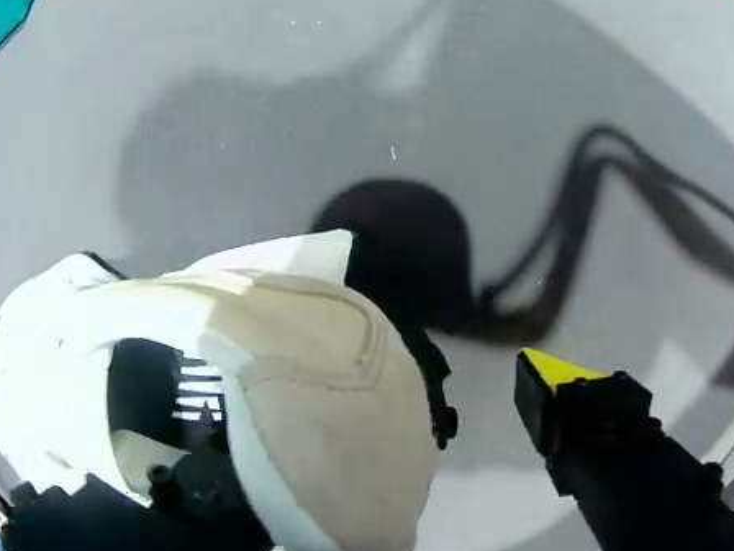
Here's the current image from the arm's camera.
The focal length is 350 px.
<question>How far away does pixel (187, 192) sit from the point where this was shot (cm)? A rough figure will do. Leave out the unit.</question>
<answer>15</answer>
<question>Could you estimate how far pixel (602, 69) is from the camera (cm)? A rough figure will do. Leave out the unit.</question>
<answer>13</answer>
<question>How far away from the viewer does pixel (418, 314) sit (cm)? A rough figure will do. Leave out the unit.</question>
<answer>15</answer>
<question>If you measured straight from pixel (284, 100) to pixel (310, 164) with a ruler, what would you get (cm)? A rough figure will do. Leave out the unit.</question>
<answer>3</answer>
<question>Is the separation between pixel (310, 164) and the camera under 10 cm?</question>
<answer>No.</answer>
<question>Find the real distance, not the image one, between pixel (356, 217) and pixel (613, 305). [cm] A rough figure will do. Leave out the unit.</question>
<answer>14</answer>
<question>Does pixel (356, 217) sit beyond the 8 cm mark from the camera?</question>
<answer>Yes.</answer>
